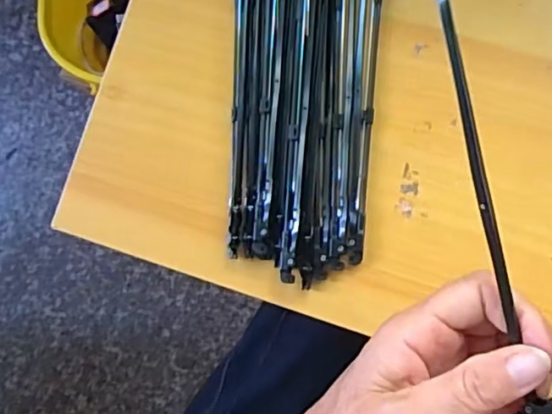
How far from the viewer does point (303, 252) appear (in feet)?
1.036

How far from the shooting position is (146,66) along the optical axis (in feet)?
1.162

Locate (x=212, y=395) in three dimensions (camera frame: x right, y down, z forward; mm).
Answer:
(-45, 143, 436)

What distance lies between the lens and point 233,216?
0.329 m

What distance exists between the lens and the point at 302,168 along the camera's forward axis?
1.048ft

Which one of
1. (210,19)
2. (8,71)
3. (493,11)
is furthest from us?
(8,71)

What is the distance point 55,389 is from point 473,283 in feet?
2.715

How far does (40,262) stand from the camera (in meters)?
0.938

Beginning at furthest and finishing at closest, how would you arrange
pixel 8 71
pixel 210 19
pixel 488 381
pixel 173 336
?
pixel 8 71 → pixel 173 336 → pixel 210 19 → pixel 488 381

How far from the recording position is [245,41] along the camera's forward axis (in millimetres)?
336

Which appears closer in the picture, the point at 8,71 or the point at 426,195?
the point at 426,195

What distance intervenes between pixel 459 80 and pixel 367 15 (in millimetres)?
133

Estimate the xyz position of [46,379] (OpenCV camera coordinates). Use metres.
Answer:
(-0.348, 0.266, 0.911)

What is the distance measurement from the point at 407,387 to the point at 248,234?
0.131 meters

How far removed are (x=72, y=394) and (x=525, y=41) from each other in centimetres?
83.2

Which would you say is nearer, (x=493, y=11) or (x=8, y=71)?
(x=493, y=11)

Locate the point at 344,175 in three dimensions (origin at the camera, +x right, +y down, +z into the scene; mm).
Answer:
(41, -18, 320)

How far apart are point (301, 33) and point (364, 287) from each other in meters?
0.153

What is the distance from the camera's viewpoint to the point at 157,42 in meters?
0.353

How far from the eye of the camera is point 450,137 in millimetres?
313

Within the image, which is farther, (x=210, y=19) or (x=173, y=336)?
(x=173, y=336)

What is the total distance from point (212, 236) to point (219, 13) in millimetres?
138

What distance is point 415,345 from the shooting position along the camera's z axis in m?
0.232
